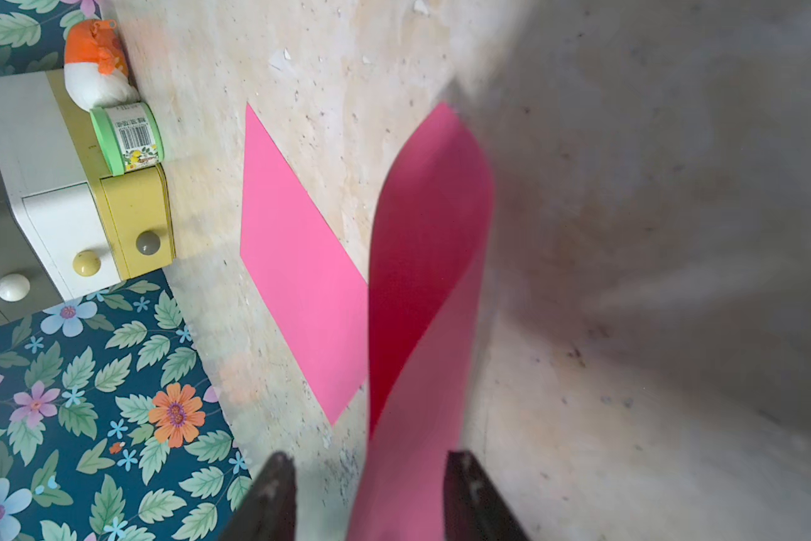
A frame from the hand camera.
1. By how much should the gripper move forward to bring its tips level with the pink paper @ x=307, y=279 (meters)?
That'd be 0.141m.
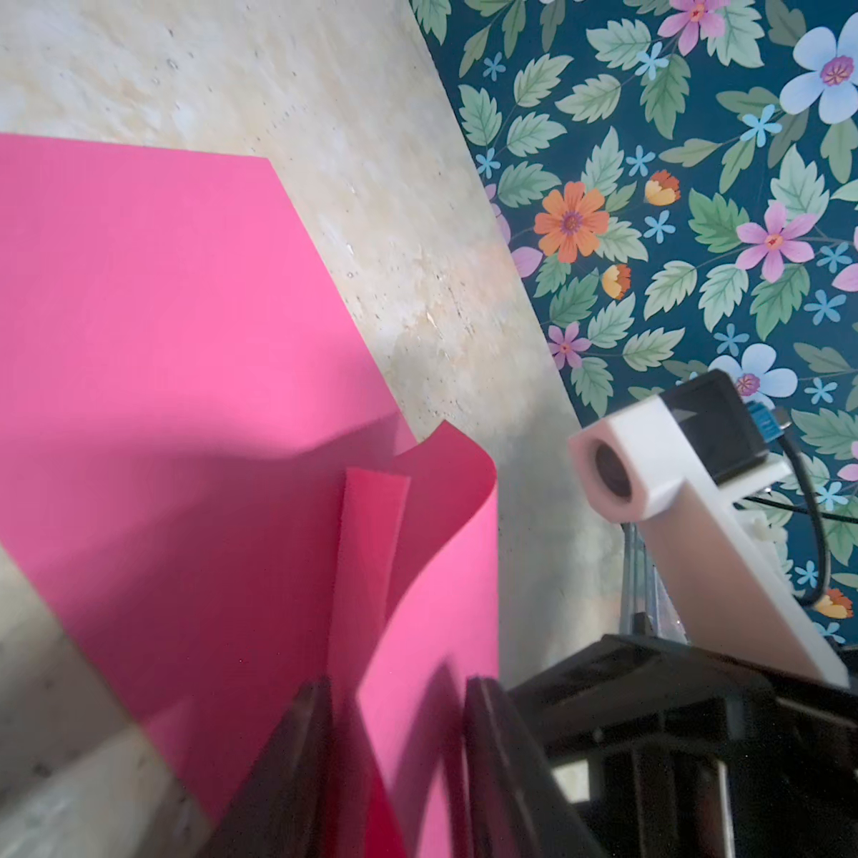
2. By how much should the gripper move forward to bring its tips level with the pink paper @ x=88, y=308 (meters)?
That'd be 0.045m.
